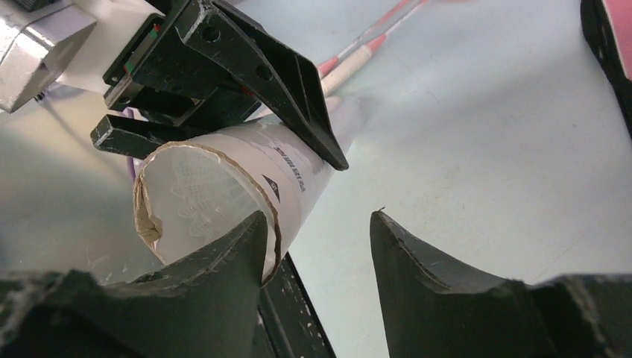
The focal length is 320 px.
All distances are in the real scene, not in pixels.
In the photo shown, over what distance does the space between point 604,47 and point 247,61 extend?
0.607 m

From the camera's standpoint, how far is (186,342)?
0.064 m

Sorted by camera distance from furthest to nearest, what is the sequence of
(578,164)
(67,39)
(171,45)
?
(578,164)
(171,45)
(67,39)

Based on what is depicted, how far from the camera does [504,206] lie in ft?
1.427

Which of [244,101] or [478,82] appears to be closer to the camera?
[244,101]

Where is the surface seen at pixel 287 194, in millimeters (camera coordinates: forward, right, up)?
(140, -14, -6)

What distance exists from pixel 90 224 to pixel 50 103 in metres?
0.283

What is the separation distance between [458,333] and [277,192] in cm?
9.0

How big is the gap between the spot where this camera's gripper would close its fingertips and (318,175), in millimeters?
45

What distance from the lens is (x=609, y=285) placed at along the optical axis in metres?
0.034

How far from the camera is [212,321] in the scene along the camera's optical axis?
76 mm

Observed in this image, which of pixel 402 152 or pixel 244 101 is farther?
pixel 402 152

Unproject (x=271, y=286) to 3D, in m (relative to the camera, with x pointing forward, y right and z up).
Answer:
(0.429, -0.063, -0.142)

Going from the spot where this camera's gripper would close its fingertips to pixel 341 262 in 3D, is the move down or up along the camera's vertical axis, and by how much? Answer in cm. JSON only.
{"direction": "down", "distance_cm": 9.3}

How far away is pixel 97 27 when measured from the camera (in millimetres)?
146

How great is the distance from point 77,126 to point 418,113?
0.592 meters

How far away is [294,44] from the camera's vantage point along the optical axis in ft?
1.905

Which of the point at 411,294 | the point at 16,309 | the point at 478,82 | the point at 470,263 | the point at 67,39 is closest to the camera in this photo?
the point at 16,309

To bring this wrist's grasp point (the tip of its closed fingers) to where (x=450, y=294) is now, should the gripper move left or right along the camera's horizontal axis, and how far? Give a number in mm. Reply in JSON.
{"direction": "right", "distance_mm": 25}

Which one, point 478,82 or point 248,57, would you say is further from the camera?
point 478,82

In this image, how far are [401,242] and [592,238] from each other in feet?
1.485

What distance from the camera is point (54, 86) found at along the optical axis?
2.006 ft

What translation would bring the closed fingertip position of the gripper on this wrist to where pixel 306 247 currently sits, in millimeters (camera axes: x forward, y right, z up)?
(296, -16, -76)

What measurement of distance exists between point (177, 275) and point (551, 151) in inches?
20.96

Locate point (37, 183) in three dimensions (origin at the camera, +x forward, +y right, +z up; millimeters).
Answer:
(532, -471, -7)

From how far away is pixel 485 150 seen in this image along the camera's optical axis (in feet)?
1.536

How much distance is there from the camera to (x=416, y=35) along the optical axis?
1.829 feet
